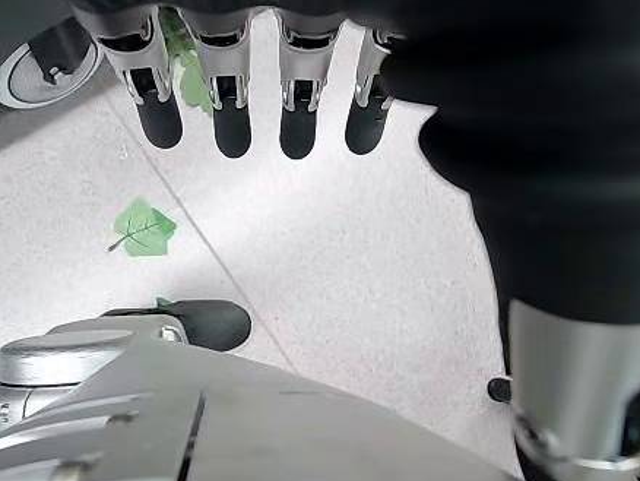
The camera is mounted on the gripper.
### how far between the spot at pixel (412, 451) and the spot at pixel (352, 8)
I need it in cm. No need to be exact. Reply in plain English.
roughly 7 cm

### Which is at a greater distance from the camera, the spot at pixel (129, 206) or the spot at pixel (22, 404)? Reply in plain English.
It's the spot at pixel (129, 206).

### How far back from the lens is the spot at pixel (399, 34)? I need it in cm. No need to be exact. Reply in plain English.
Depth: 7 cm.

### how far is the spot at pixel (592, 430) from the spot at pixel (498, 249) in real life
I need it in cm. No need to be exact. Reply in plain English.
Approximately 3 cm.

